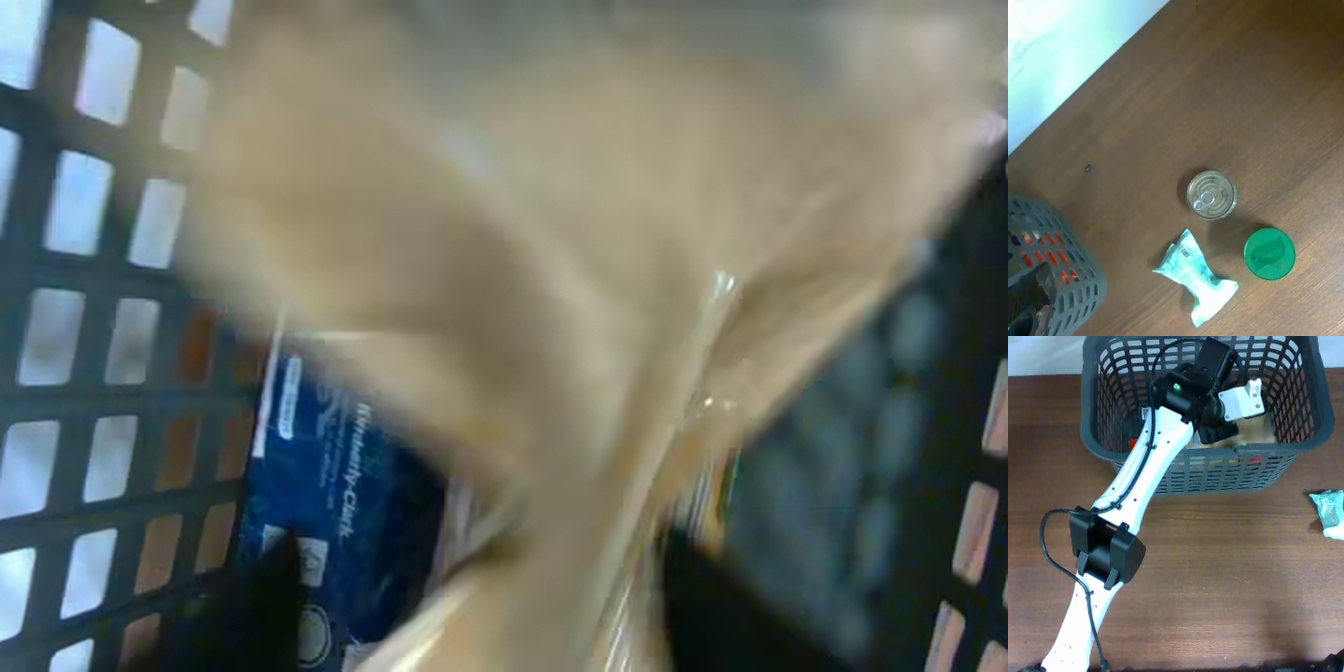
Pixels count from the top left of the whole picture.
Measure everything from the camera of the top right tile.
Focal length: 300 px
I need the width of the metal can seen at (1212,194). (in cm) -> About 8.0 centimeters across.
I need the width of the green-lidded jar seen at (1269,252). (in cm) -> About 6.3 centimeters across.
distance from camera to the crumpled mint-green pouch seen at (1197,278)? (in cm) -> I'd say 43.9 centimeters.
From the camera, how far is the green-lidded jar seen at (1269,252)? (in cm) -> That's 38.8 centimeters.
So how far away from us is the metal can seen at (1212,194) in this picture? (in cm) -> Estimated at 47.1 centimeters.
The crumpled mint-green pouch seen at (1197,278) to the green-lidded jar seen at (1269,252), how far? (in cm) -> My estimate is 12.0 centimeters.
